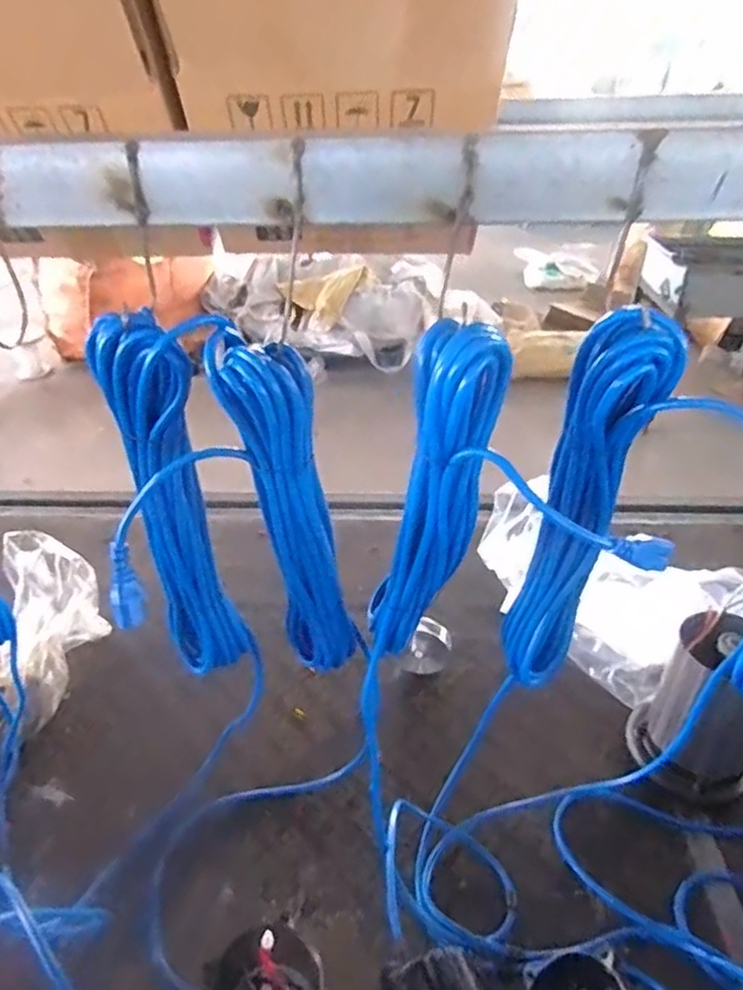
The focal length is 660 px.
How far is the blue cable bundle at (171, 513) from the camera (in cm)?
54.0
